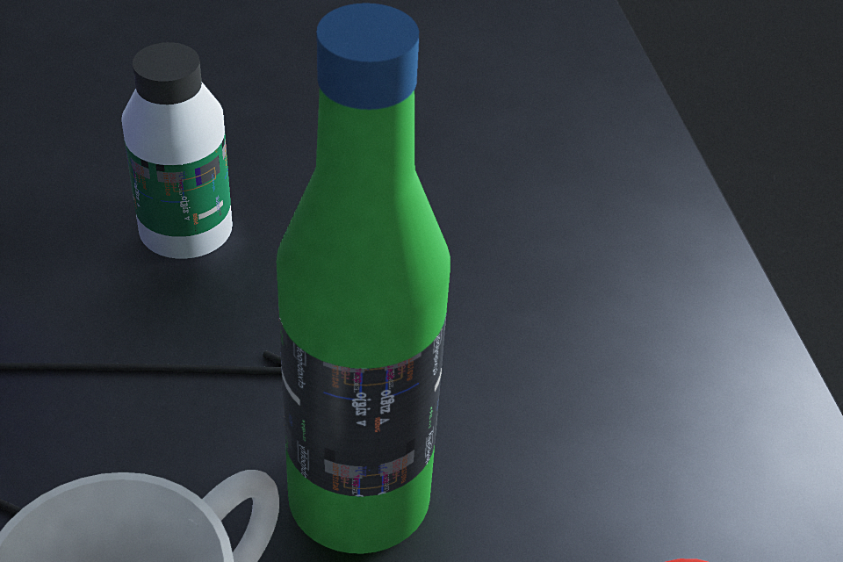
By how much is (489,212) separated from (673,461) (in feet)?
0.57

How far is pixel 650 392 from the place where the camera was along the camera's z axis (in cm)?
57.8

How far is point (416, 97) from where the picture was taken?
72.7cm

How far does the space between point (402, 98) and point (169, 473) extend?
0.23m

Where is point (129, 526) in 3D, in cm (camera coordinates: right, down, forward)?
(-10.5, 8.8, 45.0)

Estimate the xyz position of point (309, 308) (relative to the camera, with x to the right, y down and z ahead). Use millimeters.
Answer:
(-37, 9, 416)

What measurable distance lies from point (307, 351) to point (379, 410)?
36mm

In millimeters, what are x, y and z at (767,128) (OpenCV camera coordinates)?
(604, -266, 2198)

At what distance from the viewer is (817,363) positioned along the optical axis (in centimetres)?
181.3

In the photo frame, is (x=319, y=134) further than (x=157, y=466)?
No

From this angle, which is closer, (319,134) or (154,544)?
(319,134)

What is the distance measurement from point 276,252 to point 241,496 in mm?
209

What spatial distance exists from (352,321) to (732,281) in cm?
28.4

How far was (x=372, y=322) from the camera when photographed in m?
0.41

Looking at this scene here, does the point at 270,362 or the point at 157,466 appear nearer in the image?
the point at 157,466

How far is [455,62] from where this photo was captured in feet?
2.47

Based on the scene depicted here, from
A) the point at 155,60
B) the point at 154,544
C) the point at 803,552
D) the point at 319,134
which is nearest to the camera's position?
the point at 319,134

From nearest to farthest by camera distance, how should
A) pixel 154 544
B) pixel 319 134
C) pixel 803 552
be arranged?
1. pixel 319 134
2. pixel 154 544
3. pixel 803 552

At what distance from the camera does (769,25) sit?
2.43 metres

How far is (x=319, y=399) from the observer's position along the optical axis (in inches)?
17.59

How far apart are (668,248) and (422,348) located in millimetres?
250

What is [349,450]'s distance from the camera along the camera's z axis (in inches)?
18.20

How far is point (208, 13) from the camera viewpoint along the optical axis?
0.78 metres
